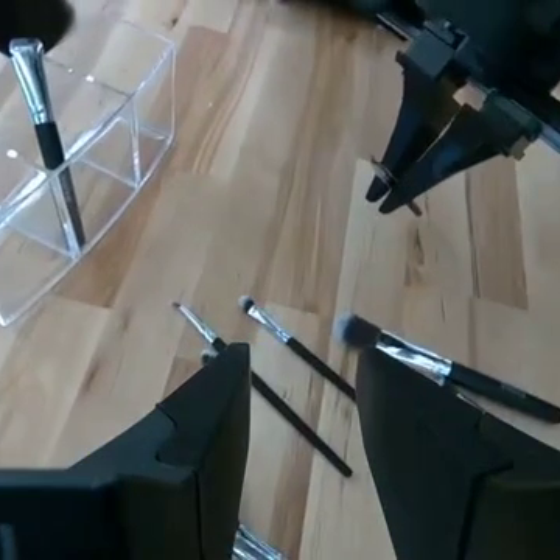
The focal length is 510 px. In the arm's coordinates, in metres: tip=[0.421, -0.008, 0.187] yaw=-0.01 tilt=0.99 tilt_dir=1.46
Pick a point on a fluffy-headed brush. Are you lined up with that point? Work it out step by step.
Fluffy-headed brush: at (44, 115)
Where the gripper would land, going straight down: (237, 529)
Offset right in the image ≈ -0.124 m
Offset up in the image ≈ 0.195 m
Image right, in the arm's axes = (cos(yaw), sin(yaw)) = (cos(-0.01), sin(-0.01)) = (1.000, -0.010)
Image up, in the arm's axes = (-sin(yaw), cos(yaw)) = (0.010, 1.000)
Move = offset right · image right + offset up · image up = -0.124 · (1.000, -0.010) + 0.195 · (0.010, 1.000) = (-0.122, 0.196) m
Target = tip + move = (0.421, -0.008) + (-0.122, 0.196) = (0.299, 0.188) m
Length of the move = √((-0.122)² + 0.196²) = 0.231 m
Lined up (within 0.02 m)? 0.231 ≥ 0.02, so no
